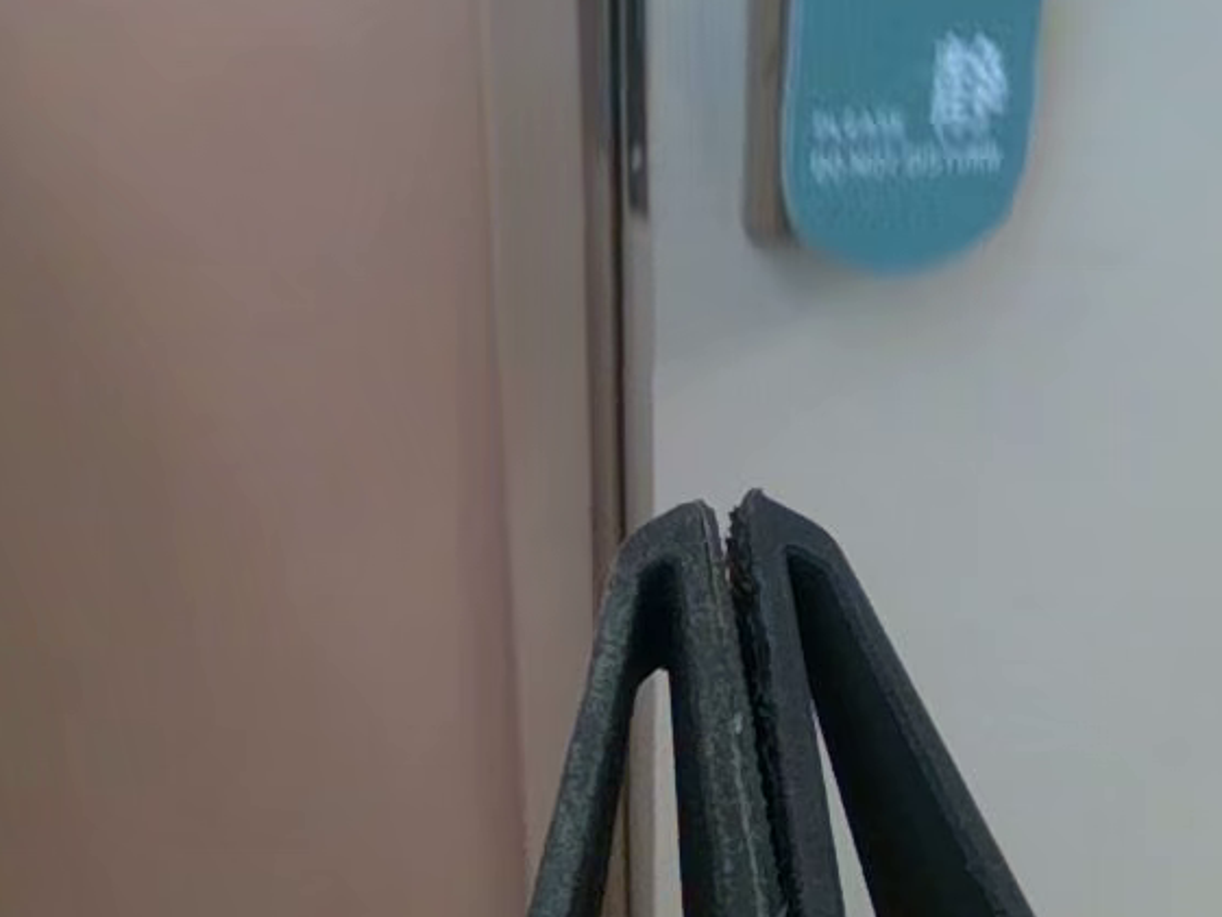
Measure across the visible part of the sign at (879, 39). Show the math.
Real size ≈ 9.2 cm
Edge pixels: (747, 36), (1039, 44)
Size in the image = √((1039 − 747)² + (44 − 36)²) = 292 px
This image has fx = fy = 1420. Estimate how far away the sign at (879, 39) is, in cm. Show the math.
Depth = focal length × real size ÷ size in the image = 1420 × 9.2 ÷ 292 = 44.7 cm
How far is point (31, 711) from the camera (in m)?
0.567
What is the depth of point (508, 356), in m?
0.524
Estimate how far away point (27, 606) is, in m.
0.550
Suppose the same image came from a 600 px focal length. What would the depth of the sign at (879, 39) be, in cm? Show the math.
Depth = focal length × real size ÷ size in the image = 600 × 9.2 ÷ 292 = 18.9 cm
